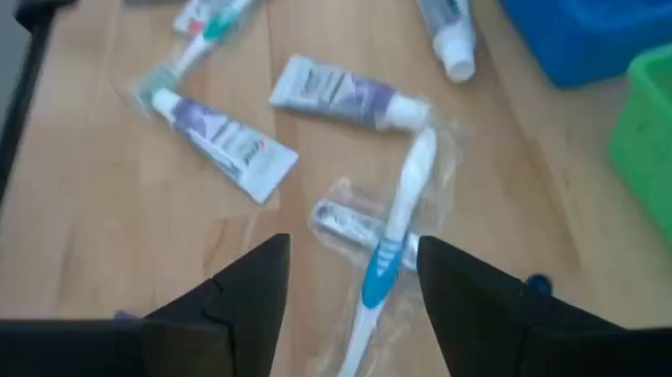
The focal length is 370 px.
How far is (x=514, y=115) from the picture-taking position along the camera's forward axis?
20.5 cm

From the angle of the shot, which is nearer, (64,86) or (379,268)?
(379,268)

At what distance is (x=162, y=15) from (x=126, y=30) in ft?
0.11

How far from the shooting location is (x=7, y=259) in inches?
8.79

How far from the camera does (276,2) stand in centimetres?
27.5

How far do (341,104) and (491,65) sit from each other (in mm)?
95

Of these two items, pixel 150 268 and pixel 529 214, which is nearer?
pixel 529 214

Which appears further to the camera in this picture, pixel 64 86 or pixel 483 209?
pixel 64 86

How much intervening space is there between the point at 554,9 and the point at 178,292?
23.2cm

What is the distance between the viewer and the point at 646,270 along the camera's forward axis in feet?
0.54

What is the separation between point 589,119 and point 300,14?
0.20 m

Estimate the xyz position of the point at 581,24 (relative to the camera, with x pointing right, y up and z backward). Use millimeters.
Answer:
(102, 69, -153)

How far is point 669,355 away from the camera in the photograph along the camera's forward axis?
38 millimetres

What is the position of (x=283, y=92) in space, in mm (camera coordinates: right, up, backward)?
(-34, 61, -232)

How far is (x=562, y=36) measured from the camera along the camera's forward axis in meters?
0.17

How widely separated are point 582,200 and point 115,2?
0.38 m

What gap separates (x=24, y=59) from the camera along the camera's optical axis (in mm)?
302

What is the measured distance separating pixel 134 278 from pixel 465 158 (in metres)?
0.20

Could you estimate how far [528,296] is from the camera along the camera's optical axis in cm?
6.9

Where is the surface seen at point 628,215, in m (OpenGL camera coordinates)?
(0.138, -0.013, -0.174)

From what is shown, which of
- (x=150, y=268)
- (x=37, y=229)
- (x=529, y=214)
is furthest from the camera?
(x=37, y=229)

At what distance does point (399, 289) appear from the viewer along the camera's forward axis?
17.7 centimetres

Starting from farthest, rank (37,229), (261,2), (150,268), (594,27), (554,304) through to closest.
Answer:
(261,2), (37,229), (150,268), (594,27), (554,304)
